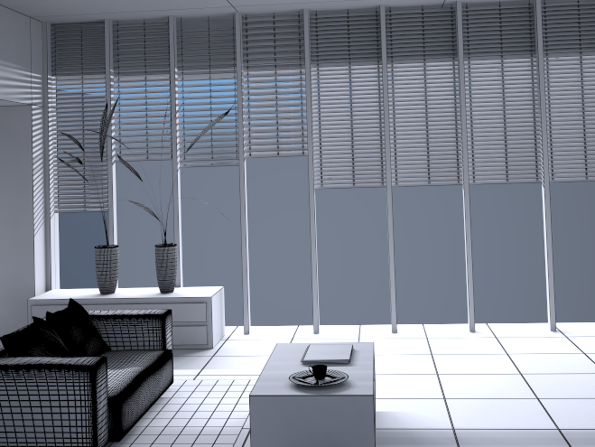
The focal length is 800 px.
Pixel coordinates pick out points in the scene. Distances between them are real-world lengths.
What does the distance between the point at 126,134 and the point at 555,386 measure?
450 cm

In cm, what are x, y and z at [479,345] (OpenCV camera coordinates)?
(155, 102, 693)

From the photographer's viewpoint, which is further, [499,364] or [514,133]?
[514,133]

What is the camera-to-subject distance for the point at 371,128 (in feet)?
24.7

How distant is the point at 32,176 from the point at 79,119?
28.9 inches

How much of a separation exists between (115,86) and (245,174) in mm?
1578

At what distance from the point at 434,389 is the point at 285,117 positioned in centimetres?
306

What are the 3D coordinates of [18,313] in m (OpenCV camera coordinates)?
(-2.61, 0.83, 7.59)

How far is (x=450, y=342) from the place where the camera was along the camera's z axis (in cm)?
706

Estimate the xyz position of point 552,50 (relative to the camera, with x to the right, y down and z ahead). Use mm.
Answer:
(2380, -1616, 7309)

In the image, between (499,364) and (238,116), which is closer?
(499,364)

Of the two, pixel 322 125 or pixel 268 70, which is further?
pixel 268 70

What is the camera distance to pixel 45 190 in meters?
7.75

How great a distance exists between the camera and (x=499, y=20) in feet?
24.0

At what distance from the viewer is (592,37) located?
725 centimetres

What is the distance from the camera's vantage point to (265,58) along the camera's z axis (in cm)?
776

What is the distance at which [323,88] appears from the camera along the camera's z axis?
24.8 ft

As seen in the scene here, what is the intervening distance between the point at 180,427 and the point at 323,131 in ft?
11.3

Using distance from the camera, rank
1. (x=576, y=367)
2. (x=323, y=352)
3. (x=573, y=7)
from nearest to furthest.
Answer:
(x=323, y=352)
(x=576, y=367)
(x=573, y=7)

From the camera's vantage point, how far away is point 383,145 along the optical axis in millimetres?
7529

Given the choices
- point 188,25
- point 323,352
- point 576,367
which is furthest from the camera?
point 188,25

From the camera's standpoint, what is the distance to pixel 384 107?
7369 mm

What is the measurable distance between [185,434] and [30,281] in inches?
130
